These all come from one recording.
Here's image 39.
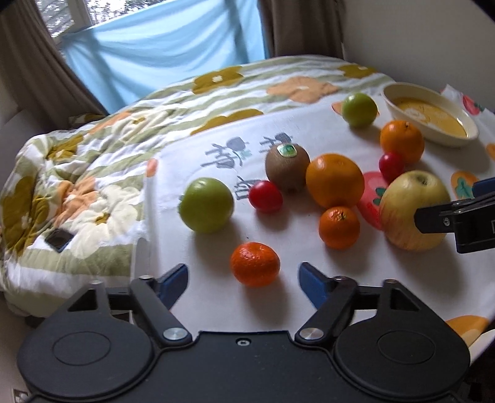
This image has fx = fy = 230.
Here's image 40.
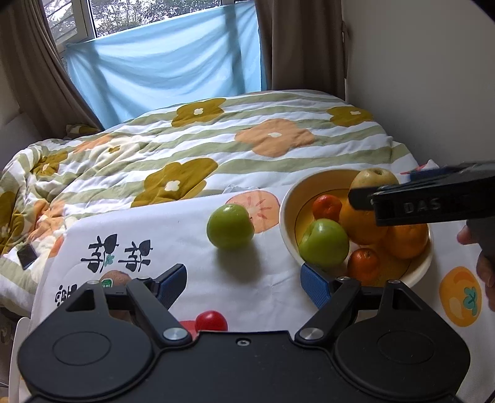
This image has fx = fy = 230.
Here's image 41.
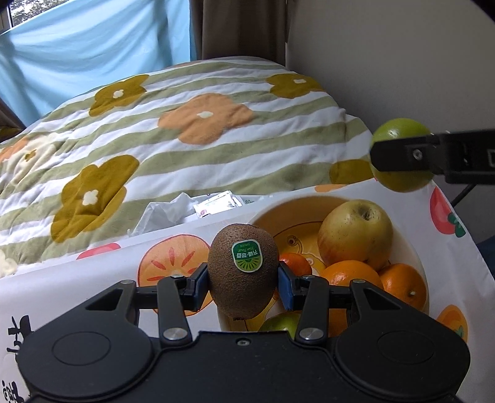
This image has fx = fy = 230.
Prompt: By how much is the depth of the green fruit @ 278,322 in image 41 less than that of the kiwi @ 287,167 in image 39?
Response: 8.8 centimetres

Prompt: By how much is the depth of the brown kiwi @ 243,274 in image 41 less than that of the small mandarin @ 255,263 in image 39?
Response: 4.6 centimetres

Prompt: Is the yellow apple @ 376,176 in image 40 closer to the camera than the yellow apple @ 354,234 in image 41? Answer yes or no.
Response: no

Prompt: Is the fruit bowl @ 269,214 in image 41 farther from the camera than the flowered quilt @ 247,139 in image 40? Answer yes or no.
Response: no

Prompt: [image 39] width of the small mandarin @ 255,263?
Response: 3.9 centimetres

